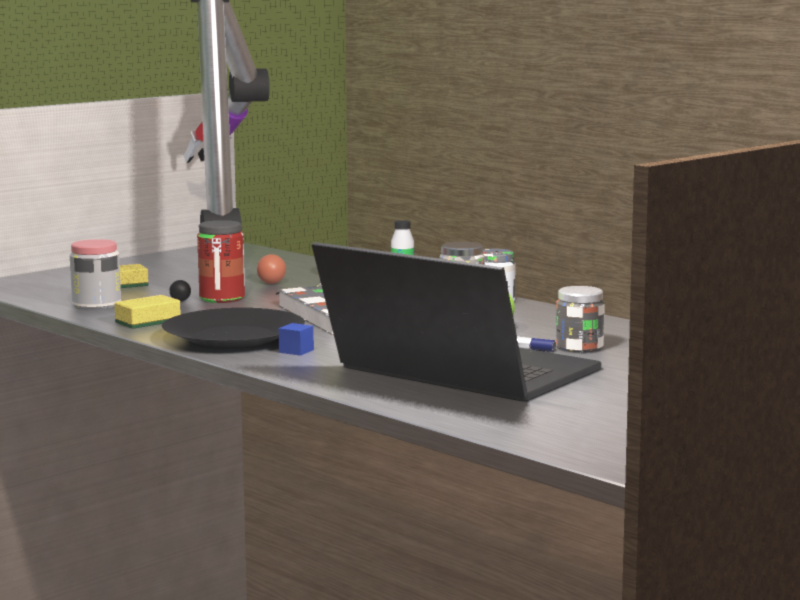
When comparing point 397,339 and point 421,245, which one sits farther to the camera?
point 421,245

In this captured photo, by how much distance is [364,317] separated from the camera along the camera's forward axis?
2293 millimetres

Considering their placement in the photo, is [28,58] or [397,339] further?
[28,58]

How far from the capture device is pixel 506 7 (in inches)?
236.32

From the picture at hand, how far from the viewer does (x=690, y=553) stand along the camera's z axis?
1.91 meters

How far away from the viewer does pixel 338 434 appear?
499.5 cm

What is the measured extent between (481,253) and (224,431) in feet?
3.44

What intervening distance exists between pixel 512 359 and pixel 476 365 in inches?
2.67

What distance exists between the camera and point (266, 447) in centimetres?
486.6

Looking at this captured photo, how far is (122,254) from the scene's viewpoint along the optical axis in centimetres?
326.0

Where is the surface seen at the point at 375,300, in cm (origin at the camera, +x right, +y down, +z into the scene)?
(-3.6, 0.1, 226.1)

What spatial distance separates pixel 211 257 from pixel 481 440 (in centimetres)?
94.5

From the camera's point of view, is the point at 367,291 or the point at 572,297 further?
the point at 572,297

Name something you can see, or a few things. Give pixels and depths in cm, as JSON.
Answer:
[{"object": "battery", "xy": [537, 344], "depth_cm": 246.6}]

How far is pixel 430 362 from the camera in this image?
225.8cm

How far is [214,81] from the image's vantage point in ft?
9.48

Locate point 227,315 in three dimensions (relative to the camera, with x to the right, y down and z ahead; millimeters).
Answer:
(-296, 27, 2656)

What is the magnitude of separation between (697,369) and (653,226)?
0.685 feet
